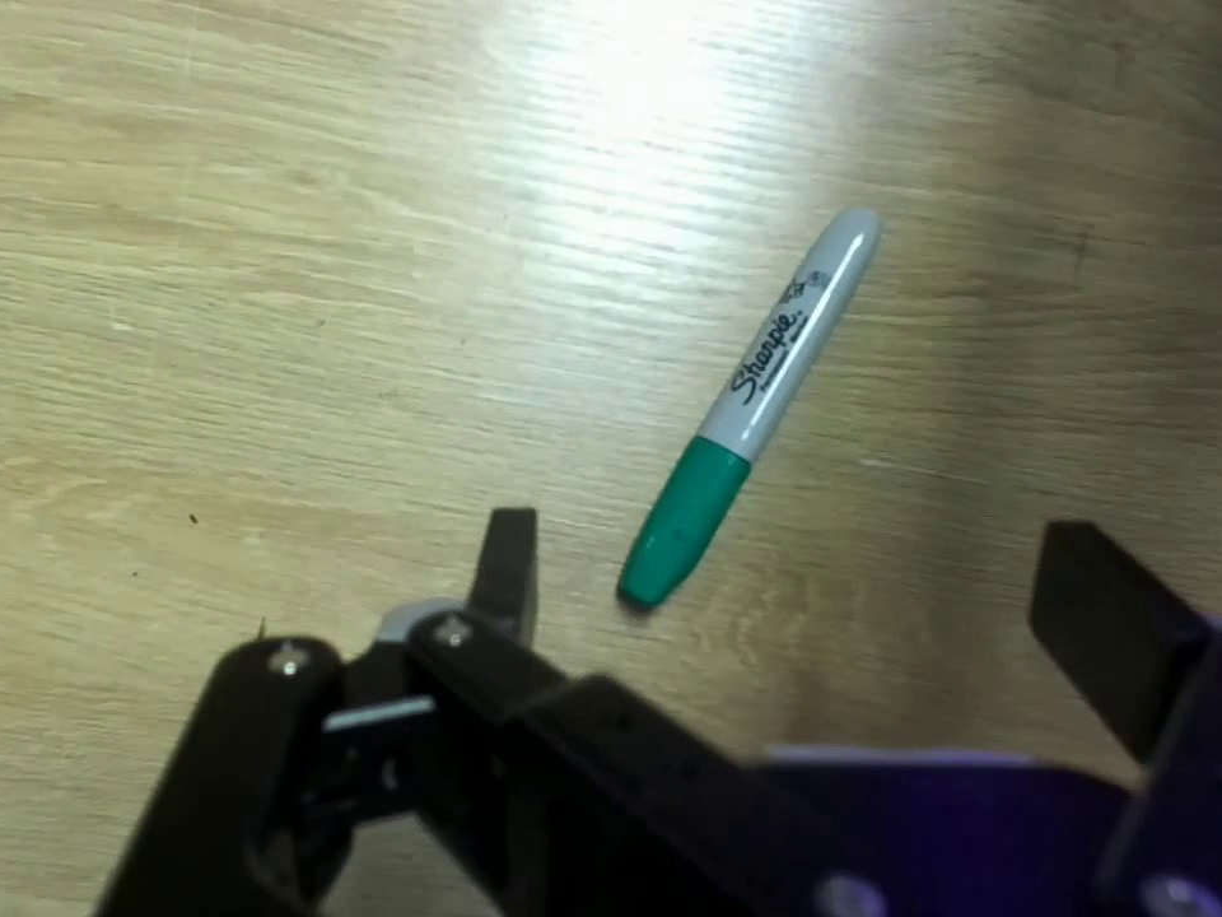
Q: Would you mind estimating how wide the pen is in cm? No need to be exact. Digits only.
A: 2
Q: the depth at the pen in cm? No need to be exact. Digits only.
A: 28
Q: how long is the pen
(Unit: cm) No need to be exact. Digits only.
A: 14
